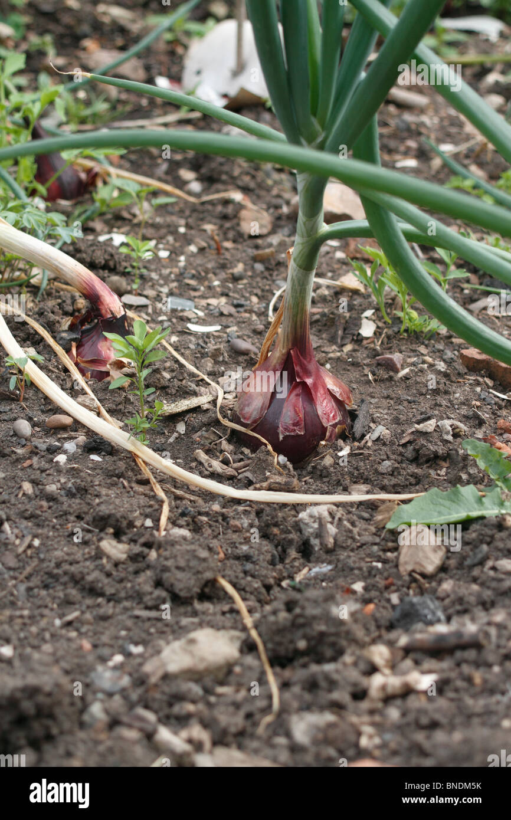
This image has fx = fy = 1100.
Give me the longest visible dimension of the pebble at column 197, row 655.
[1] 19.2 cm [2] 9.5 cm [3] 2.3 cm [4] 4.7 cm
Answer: [4] 4.7 cm
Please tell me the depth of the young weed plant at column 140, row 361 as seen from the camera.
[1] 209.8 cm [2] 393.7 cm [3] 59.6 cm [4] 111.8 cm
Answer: [3] 59.6 cm
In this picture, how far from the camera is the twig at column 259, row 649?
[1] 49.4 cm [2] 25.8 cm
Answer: [1] 49.4 cm
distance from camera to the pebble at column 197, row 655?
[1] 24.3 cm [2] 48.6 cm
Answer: [2] 48.6 cm
